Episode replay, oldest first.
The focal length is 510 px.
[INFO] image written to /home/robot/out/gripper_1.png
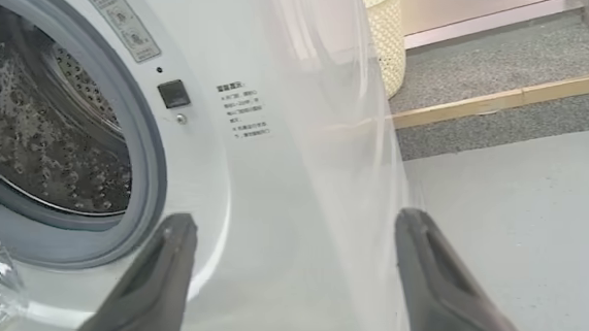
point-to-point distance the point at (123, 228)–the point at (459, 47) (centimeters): 100.9
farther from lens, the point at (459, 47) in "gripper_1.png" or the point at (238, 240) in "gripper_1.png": point at (459, 47) in "gripper_1.png"
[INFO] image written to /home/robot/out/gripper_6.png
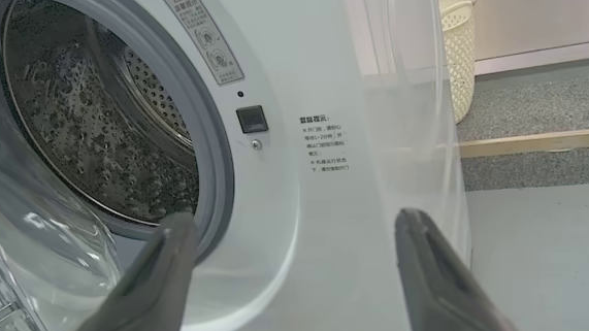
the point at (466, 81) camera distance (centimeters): 104.3
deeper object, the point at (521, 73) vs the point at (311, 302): point at (521, 73)
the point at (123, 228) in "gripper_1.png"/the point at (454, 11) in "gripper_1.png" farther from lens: point at (454, 11) in "gripper_1.png"
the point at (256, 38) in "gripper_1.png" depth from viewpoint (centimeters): 36.6
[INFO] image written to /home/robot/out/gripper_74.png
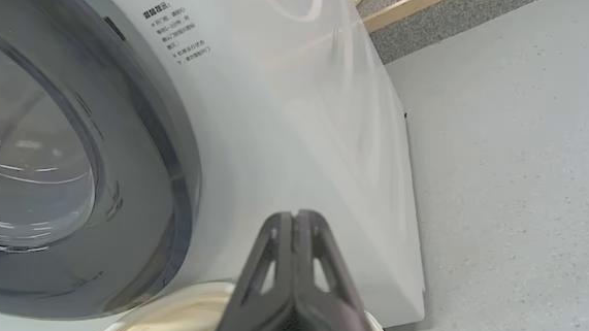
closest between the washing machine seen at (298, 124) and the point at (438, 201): washing machine seen at (298, 124)
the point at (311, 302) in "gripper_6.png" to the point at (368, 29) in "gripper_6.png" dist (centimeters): 25.0
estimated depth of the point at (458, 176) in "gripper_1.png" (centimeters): 102.2
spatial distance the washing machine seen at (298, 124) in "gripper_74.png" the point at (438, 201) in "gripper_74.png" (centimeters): 39.6
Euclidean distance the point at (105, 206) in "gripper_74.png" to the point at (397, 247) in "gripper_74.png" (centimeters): 31.2
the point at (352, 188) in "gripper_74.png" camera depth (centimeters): 49.4
